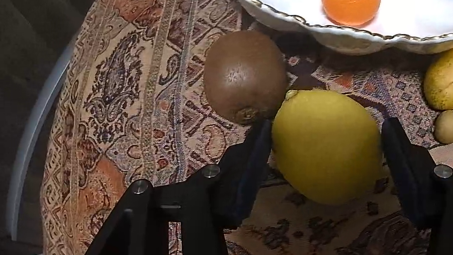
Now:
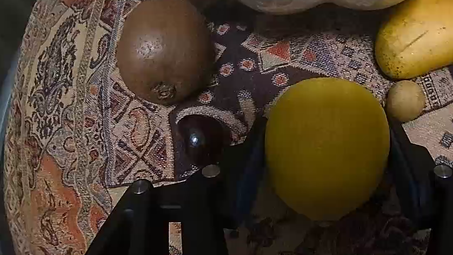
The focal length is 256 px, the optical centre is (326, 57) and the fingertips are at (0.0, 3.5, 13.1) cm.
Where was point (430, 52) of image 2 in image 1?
out of view
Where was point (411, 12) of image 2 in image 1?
out of view
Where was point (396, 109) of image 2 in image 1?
[443, 134]
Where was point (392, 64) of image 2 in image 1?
[438, 98]
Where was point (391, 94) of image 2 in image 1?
[438, 122]
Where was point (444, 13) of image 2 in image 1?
out of view
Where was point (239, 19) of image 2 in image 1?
[308, 52]
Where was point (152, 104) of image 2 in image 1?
[228, 122]
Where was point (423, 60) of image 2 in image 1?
out of view
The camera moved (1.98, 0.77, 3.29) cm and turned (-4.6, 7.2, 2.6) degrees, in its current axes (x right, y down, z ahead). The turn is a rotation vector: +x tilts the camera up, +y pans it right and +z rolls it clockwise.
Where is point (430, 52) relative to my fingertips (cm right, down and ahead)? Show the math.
Same point in image 1: out of view, so can't triangulate
Estimated depth ≈ 13.7 cm
Right of the camera ≈ 5.9 cm
Down from the camera ≈ -0.3 cm
Offset = (right, down, depth) − fingertips = (5.9, -0.3, 13.7) − (0.0, 3.5, 13.1) = (5.9, -3.8, 0.6) cm
Would the fingertips close on that exact spot? no
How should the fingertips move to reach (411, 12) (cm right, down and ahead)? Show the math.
Same point in image 1: out of view, so can't triangulate
Estimated depth ≈ 14.3 cm
Right of the camera ≈ 5.0 cm
Down from the camera ≈ -2.6 cm
Offset = (right, down, depth) − fingertips = (5.0, -2.6, 14.3) − (0.0, 3.5, 13.1) = (5.0, -6.1, 1.2) cm
Would the fingertips close on that exact spot? no
